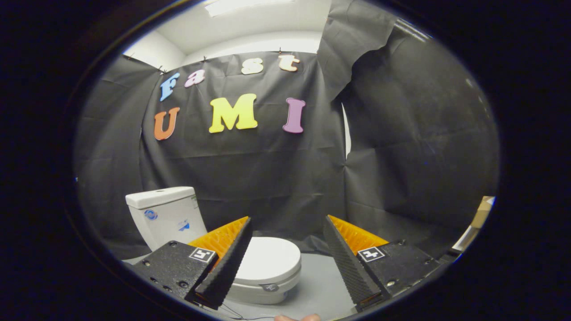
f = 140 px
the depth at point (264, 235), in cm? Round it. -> 111 cm.
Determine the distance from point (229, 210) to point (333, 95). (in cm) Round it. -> 129 cm.
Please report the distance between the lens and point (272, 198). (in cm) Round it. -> 111 cm.
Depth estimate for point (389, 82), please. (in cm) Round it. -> 36 cm.
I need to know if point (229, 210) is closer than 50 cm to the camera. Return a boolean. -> False
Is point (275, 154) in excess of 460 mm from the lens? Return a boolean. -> True
